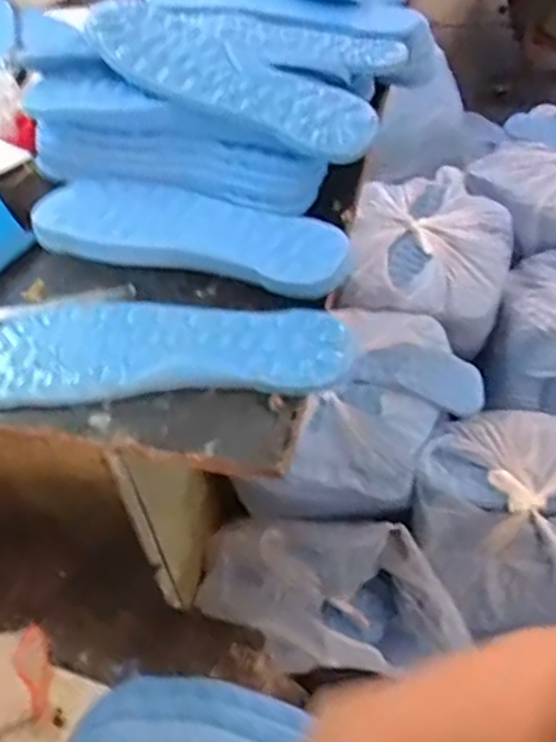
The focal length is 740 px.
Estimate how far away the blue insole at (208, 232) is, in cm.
56.2
